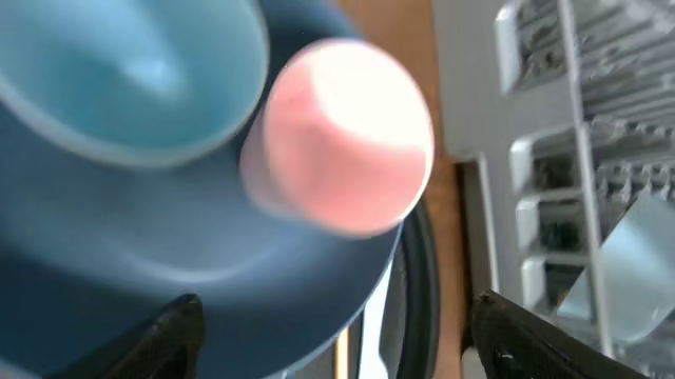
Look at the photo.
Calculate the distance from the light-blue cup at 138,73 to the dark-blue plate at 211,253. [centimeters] 9.9 centimeters.
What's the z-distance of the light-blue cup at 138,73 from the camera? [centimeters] 17.0 centimeters.
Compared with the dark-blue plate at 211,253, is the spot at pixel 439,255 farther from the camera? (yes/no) Yes.
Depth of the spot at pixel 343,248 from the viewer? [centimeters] 19.6 centimeters.
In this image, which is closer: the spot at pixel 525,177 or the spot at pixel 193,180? The spot at pixel 193,180.
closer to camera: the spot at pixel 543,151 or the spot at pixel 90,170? The spot at pixel 90,170.
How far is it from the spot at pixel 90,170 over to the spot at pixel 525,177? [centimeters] 25.4 centimeters.
